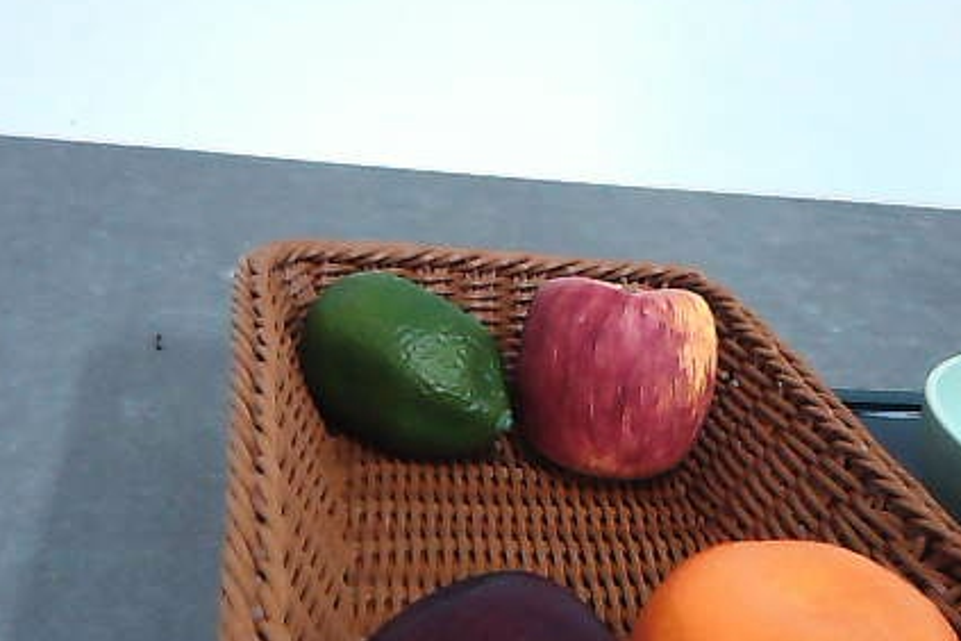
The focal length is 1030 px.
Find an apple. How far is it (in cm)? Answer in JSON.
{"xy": [619, 376], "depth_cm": 33.9}
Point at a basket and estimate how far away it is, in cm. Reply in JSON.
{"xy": [294, 592], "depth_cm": 23.7}
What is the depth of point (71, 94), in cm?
64.3
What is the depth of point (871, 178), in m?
0.78
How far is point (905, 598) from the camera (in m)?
0.24
